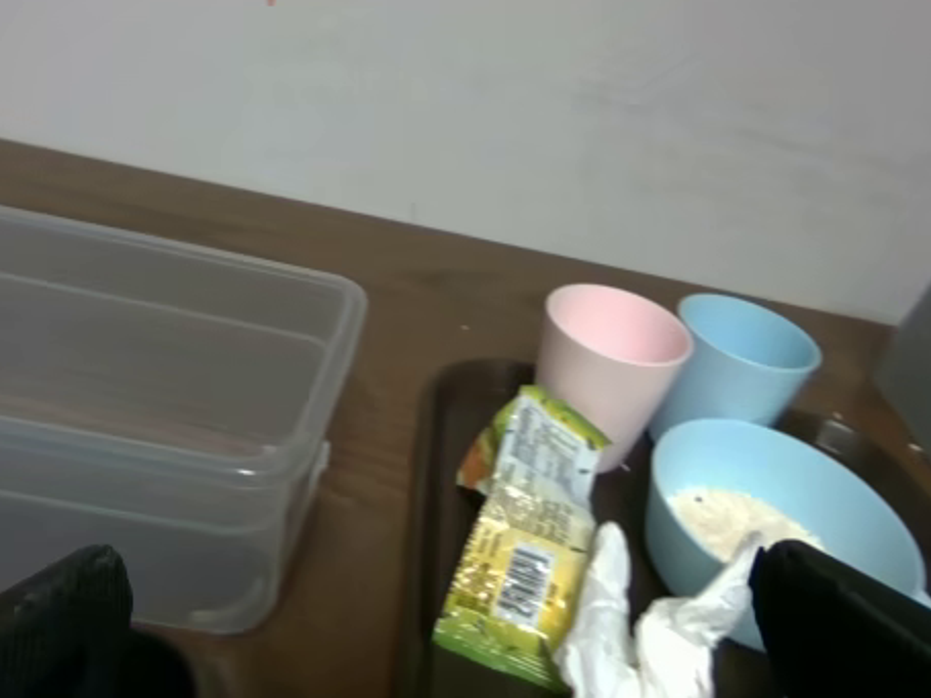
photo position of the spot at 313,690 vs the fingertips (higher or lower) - Lower.
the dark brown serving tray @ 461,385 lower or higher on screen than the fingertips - Higher.
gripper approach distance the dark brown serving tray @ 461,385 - 11 inches.
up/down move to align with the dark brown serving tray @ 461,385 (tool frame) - 5 inches down.
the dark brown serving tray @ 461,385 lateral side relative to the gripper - Right.
